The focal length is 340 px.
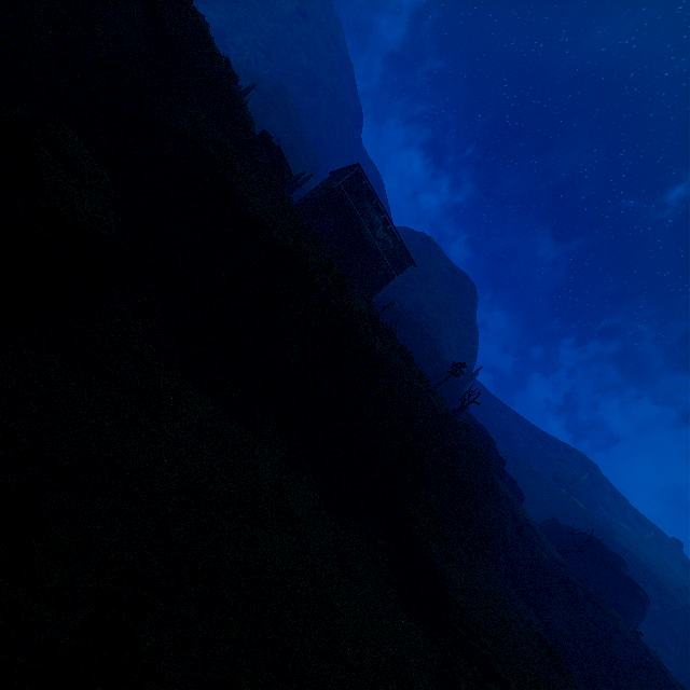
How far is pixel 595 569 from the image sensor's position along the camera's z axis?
113ft

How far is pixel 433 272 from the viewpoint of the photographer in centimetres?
6869

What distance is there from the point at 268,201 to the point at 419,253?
2337 inches

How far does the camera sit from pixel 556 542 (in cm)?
3909

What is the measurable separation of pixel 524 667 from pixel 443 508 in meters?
7.13

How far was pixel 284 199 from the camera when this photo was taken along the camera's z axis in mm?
19969

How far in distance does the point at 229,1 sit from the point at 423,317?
84.8m

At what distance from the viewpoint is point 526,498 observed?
60531mm

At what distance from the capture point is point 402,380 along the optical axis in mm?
17656

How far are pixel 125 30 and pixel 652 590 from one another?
76.9 m

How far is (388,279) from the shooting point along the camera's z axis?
32.8m

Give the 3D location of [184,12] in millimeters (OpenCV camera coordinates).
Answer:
(-7037, -14619, 15164)

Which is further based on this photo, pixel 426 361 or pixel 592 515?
pixel 592 515

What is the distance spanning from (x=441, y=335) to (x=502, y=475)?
2791cm

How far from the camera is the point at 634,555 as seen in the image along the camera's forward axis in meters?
52.3

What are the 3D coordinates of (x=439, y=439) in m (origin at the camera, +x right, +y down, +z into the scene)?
(5.06, 5.06, 18.52)

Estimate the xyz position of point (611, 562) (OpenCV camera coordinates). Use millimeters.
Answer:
(26684, 21724, 34500)

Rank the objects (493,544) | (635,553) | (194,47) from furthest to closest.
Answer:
(635,553)
(493,544)
(194,47)

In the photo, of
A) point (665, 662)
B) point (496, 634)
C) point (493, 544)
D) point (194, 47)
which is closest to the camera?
point (496, 634)

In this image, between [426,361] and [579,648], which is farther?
[426,361]

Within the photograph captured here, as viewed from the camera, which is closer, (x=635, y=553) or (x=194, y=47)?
(x=194, y=47)

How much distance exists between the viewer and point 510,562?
2612cm

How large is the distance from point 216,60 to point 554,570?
41.7 metres
